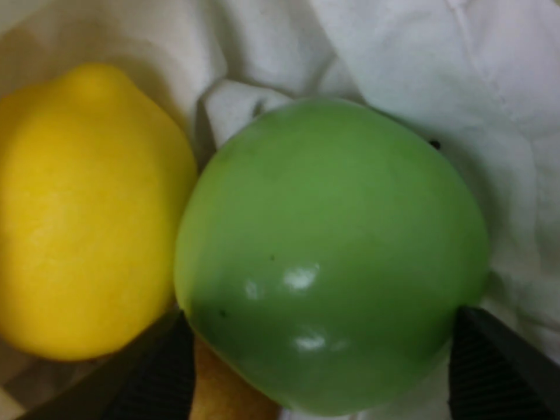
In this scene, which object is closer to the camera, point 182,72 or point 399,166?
point 399,166

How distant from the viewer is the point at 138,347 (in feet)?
0.319

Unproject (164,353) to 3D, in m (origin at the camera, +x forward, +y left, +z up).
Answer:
(0.099, 0.021, -0.027)

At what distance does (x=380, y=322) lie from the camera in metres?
0.106

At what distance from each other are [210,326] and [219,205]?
27mm

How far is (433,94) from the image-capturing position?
0.129 meters

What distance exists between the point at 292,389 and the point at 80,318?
5.7 centimetres

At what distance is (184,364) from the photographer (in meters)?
0.110

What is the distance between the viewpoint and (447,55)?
12.0cm

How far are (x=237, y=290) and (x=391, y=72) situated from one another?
0.065 meters

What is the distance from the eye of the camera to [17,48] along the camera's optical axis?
0.137 meters

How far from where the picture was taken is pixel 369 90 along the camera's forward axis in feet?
0.439

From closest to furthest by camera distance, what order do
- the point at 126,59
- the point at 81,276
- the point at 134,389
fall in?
1. the point at 134,389
2. the point at 81,276
3. the point at 126,59

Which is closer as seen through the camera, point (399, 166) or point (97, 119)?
point (399, 166)

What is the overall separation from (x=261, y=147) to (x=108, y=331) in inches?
2.46

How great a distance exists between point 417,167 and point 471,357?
41 millimetres

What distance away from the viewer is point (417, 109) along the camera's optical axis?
13.3cm

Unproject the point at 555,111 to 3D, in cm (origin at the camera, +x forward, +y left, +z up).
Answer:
(11.7, -6.2, 2.3)

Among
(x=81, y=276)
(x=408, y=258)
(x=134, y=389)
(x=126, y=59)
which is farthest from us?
(x=126, y=59)

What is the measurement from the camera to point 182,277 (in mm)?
124

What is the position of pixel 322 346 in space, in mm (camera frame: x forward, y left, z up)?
(106, -9, -28)

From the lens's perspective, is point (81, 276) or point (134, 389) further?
point (81, 276)
